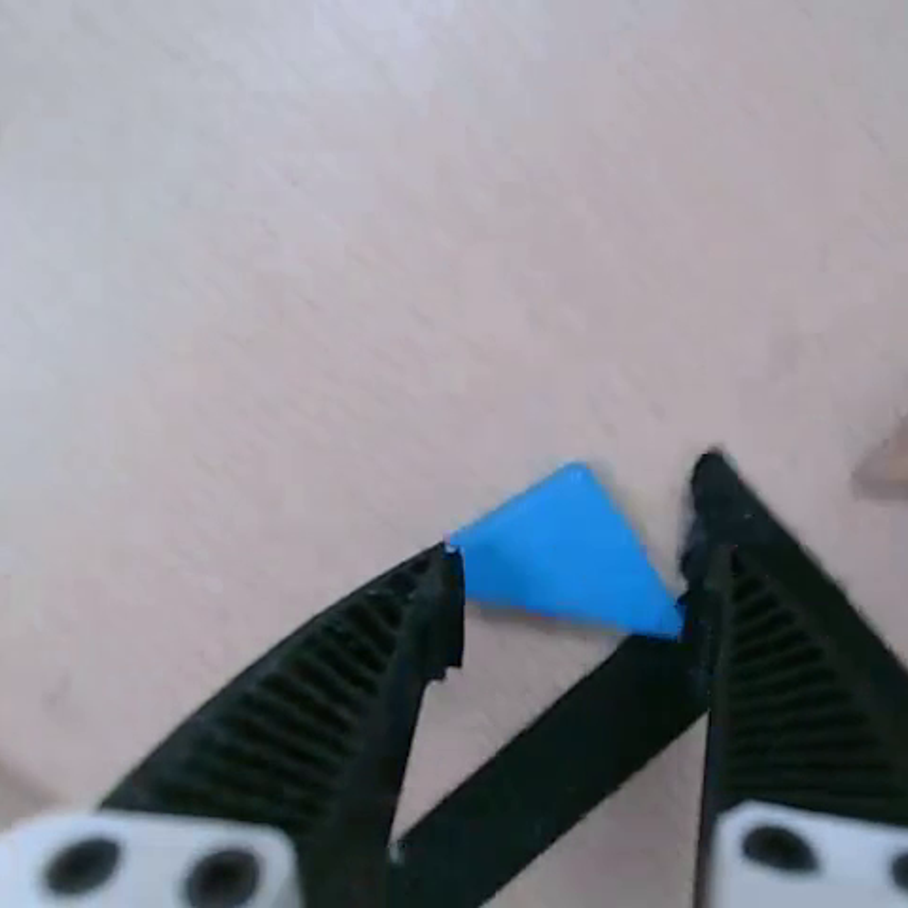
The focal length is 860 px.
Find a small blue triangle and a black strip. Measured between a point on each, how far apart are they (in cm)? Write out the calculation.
Small blue triangle: pixel (557, 553), depth ≈ 13.7 cm
Black strip: pixel (636, 700), depth ≈ 14.4 cm
Difference in the image plane ≈ 2.9 cm
Depth difference = 14.4 − 13.7 = 0.7 cm
Total distance = √(difference in the image plane² + depth difference²) = √(2.9² + 0.7²) = 3.0 cm
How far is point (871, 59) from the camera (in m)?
0.14
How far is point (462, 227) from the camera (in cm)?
13.7
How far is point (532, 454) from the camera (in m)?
0.14
